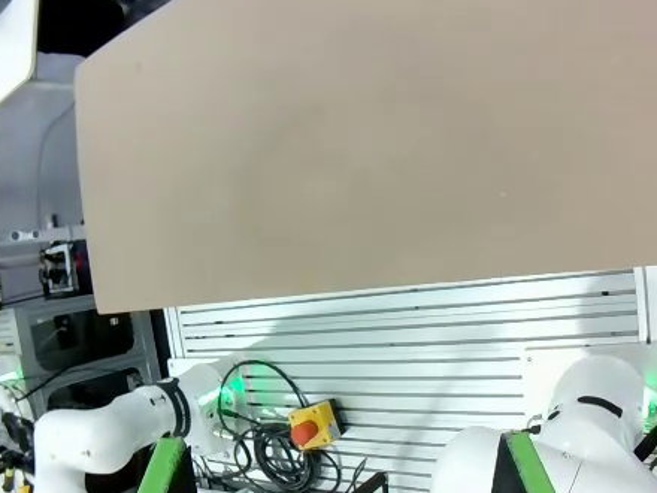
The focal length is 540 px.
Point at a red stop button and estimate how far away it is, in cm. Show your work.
Location: (312, 420)
Edge pixels: (307, 406), (319, 447)
Size in the image = √((319 − 307)² + (447 − 406)²) = 43 px
True size ≈ 7.6 cm
Depth = focal length × true size / size in the image = 540 × 7.6 / 43 = 95.4 cm
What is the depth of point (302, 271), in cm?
83.2
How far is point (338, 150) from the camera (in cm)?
76.5
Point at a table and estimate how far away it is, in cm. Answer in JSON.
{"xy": [399, 102], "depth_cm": 70.2}
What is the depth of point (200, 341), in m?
1.186
